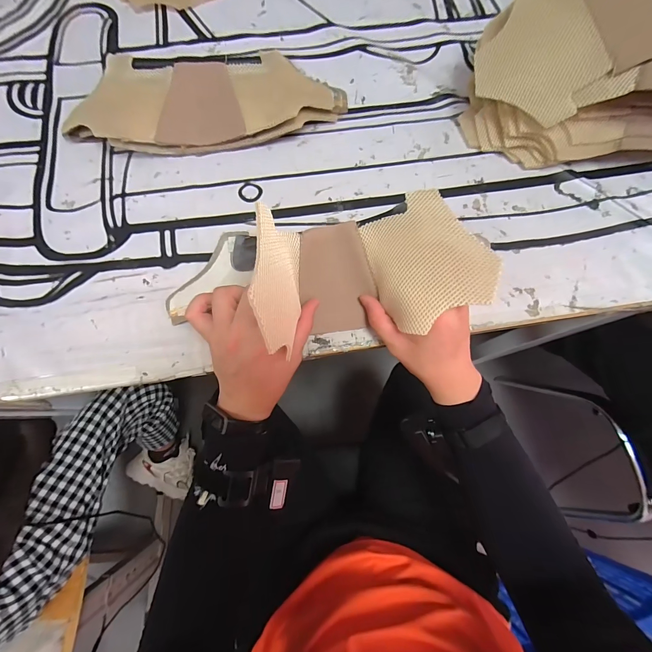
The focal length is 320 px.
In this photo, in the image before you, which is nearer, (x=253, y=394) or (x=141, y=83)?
(x=253, y=394)

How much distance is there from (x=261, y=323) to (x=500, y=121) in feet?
1.365

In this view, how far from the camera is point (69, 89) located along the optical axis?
448 mm

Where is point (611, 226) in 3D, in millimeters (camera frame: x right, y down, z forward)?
(364, -127, 413)

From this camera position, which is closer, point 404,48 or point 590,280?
point 590,280

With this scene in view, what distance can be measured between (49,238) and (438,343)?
467mm

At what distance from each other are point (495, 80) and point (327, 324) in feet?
1.163

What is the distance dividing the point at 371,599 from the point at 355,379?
670 millimetres

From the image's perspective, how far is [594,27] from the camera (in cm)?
33.3

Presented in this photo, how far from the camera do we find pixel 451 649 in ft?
1.069

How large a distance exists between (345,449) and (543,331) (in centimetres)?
43.8

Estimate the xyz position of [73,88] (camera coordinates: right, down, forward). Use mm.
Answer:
(-351, -329, 449)

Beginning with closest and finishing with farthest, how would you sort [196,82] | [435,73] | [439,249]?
[439,249]
[196,82]
[435,73]

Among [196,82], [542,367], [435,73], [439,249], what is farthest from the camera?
[542,367]

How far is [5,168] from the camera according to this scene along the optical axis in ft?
1.315

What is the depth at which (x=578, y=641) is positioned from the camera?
275mm

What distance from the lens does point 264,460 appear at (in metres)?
0.343

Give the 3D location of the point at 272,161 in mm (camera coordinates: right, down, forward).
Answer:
(-71, -218, 431)

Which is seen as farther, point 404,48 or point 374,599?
point 404,48

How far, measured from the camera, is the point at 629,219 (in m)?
0.411

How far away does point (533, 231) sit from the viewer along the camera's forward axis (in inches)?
16.04

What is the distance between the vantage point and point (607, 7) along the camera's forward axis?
1.075 feet

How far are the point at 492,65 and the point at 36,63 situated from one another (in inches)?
24.21
